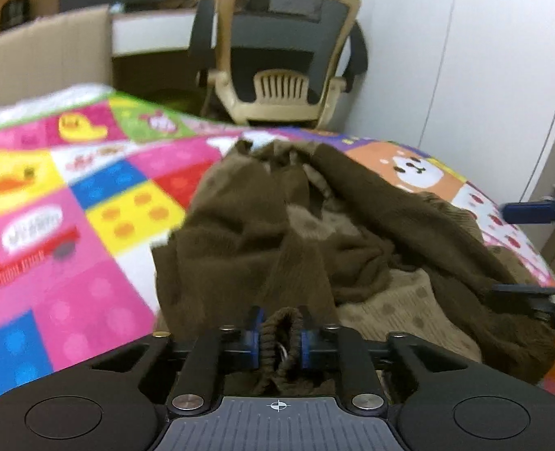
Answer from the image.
depth at the surface at [345, 148]	20 in
depth at the colourful mat located at [52, 223]	11 in
depth at the brown clothes located at [357, 247]	9 in
depth at the surface at [122, 142]	23 in
depth at the surface at [381, 152]	21 in
depth at the surface at [42, 276]	9 in
